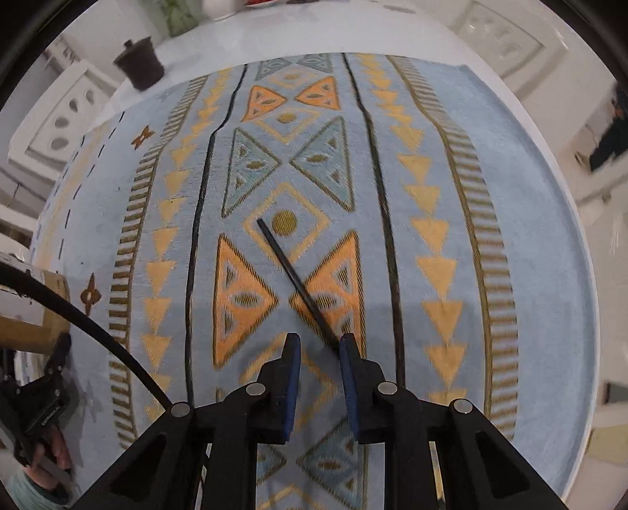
Which has the lower depth value, the black chopstick @ (294,275) or the spot at (265,420)?
the spot at (265,420)
Looking at this photo, what's the depth of the spot at (359,252)?
14.6cm
For this image, determine the depth of the spot at (378,259).
14.3cm
Give the range difference of the spot at (399,132) relative to the spot at (461,392).
6.0cm
